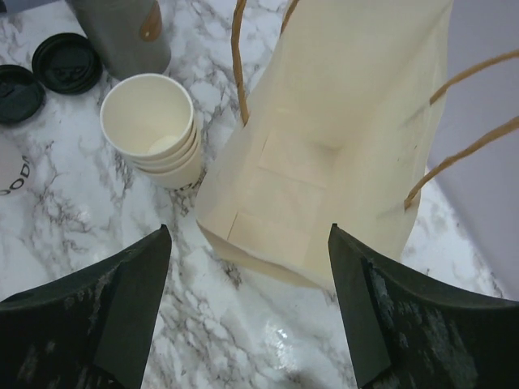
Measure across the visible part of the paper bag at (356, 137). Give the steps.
Physical span: about 12.1 cm
Endpoints: (242, 109), (427, 155)
Span in the image = sqrt((427 - 242)^2 + (155 - 109)^2) = 191 px
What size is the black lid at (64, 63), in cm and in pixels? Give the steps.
Physical span: about 9.7 cm
Endpoints: (32, 63), (100, 63)
Span in the image = 100 - 32 = 68 px
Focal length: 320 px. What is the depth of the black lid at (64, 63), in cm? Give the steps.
Depth = focal length * physical span / span in the image = 320 * 9.7 / 68 = 45.6 cm
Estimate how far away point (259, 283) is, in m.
0.422
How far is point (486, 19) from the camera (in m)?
0.322
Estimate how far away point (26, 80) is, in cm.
47.0
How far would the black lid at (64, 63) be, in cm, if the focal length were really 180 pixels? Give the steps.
Depth = focal length * physical span / span in the image = 180 * 9.7 / 68 = 25.7 cm
